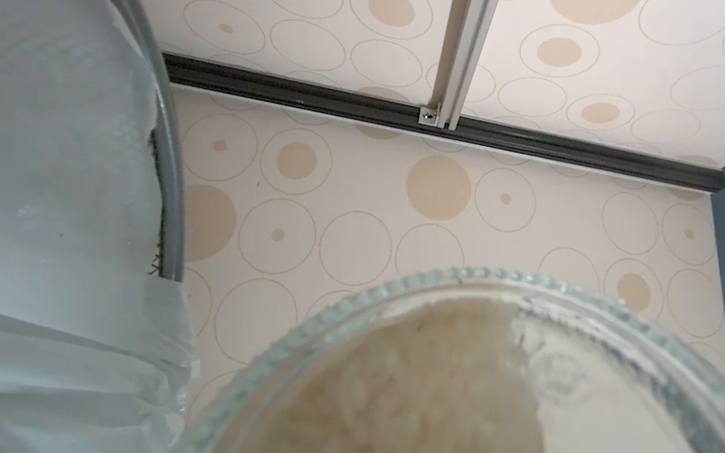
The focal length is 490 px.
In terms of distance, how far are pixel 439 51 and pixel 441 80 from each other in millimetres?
61

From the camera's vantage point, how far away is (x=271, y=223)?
75.7cm

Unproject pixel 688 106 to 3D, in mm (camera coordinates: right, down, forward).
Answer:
(481, -164, 625)

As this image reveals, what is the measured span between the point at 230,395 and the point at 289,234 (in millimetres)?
673

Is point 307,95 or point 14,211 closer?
point 14,211

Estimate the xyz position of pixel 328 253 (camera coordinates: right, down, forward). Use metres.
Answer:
(-0.041, 0.033, 0.747)

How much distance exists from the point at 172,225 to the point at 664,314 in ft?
2.559

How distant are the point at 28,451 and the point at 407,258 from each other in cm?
58.5

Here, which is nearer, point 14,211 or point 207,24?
point 14,211

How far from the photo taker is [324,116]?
80.8cm

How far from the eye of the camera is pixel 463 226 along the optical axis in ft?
2.496

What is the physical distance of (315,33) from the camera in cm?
67.7

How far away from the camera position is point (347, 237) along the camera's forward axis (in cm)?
75.3

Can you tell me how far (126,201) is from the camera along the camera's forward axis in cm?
17.7

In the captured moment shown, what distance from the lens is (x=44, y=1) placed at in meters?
0.120

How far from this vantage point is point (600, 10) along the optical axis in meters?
0.508

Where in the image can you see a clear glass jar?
[651,414]

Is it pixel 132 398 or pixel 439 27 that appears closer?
pixel 132 398
